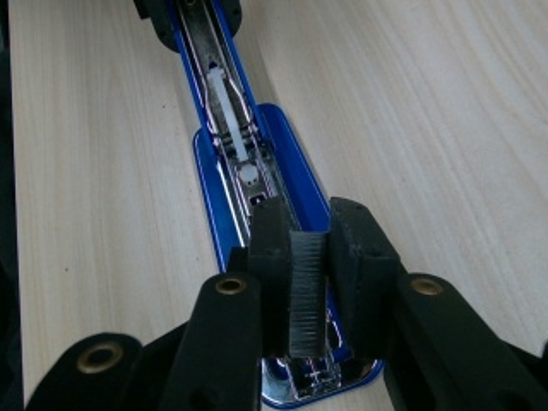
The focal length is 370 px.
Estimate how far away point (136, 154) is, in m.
0.201
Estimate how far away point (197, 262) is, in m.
0.178
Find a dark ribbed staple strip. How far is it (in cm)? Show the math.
Pixel: (307, 297)
Endpoints: (307, 232), (307, 357)
Span in the image = 357 − 232 = 125 px
Real span ≈ 3.2 cm
Depth = focal length × real span / span in the image = 370 × 3.2 / 125 = 9.5 cm
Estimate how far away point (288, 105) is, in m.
0.194
